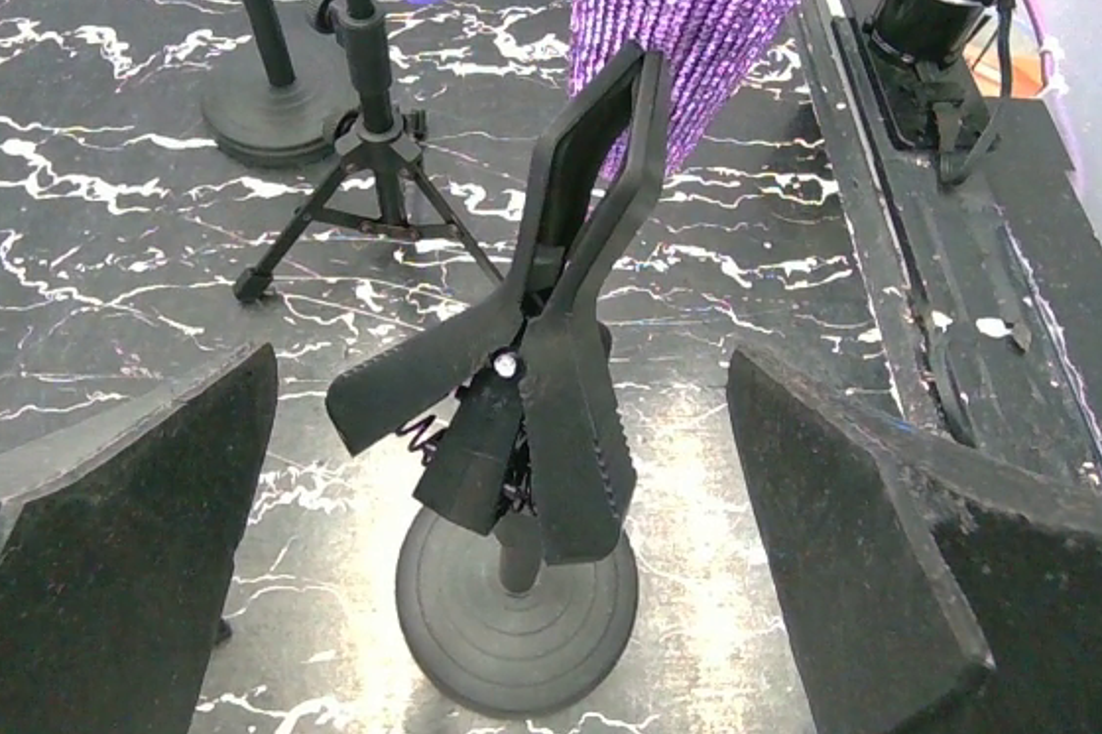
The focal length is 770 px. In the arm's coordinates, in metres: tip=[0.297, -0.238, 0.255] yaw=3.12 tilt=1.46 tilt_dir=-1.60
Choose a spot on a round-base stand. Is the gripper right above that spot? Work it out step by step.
Round-base stand: pixel (516, 607)
Spot straight below the gripper: (496, 599)
Offset right in the picture ≈ 0.009 m
Offset up in the picture ≈ -0.004 m
Picture right, in the arm's axes = (cos(yaw), sin(yaw)) = (cos(3.12), sin(3.12)) = (-1.000, 0.022)
Picture up, in the arm's axes = (-sin(yaw), cos(yaw)) = (-0.022, -1.000)
Move = offset right · picture right + offset up · picture up = 0.009 · (-1.000, 0.022) + (-0.004) · (-0.022, -1.000) = (-0.009, 0.004) m
Target = tip + move = (0.297, -0.238) + (-0.009, 0.004) = (0.288, -0.234) m
Length of the move = √((-0.009)² + 0.004²) = 0.010 m
Lined up (within 0.02 m)? 0.010 < 0.02, so yes
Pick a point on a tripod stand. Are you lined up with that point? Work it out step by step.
Tripod stand: pixel (376, 87)
Spot straight below the gripper: (496, 599)
Offset right in the picture ≈ -0.056 m
Offset up in the picture ≈ 0.187 m
Picture right, in the arm's axes = (cos(yaw), sin(yaw)) = (cos(3.12), sin(3.12)) = (-1.000, 0.022)
Picture up, in the arm's axes = (-sin(yaw), cos(yaw)) = (-0.022, -1.000)
Move = offset right · picture right + offset up · picture up = -0.056 · (-1.000, 0.022) + 0.187 · (-0.022, -1.000) = (0.052, -0.188) m
Target = tip + move = (0.297, -0.238) + (0.052, -0.188) = (0.349, -0.426) m
Length of the move = √(0.052² + (-0.188)²) = 0.195 m
Lined up (within 0.02 m)? 0.195 ≥ 0.02, so no
